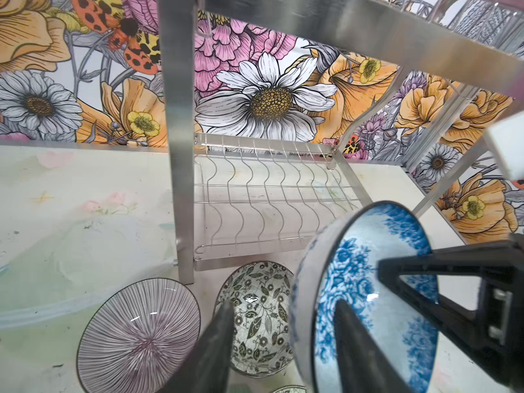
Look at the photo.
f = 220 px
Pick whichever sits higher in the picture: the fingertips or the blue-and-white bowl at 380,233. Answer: The blue-and-white bowl at 380,233 is higher in the picture.
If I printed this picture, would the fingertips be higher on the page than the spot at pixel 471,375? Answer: Yes.
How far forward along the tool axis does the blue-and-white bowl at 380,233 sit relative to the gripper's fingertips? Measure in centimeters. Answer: Along the gripper's pointing direction, the blue-and-white bowl at 380,233 lies ahead of the fingertips by 6.6 centimetres.
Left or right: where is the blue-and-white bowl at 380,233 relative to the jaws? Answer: For alignment with the blue-and-white bowl at 380,233, the direction of travel is right.
